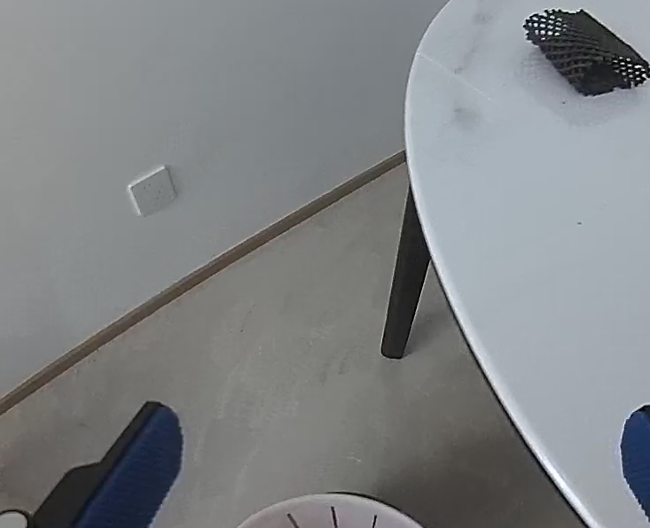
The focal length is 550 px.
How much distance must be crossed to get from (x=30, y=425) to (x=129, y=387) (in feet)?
0.914

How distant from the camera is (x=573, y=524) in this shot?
92.3cm

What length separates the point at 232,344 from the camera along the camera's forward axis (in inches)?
48.41

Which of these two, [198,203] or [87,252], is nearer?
[87,252]

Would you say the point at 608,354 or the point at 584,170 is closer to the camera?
the point at 608,354

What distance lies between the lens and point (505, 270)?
0.387 metres

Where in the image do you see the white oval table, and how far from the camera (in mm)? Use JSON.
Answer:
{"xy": [632, 257], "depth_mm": 388}

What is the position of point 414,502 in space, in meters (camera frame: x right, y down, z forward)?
(0.165, 0.469, 0.989)

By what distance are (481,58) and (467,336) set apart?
35.2cm

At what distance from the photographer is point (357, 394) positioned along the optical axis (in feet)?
3.744

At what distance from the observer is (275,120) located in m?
1.153

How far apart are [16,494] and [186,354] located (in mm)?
540

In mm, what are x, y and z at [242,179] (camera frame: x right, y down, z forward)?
(-188, -189, 1214)

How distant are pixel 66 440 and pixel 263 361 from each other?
0.502 meters

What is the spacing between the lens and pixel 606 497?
0.281 meters

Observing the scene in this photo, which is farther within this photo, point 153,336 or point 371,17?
point 153,336

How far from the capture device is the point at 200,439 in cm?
109.6

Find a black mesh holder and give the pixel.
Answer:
[590, 52]

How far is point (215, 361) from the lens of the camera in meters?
1.205
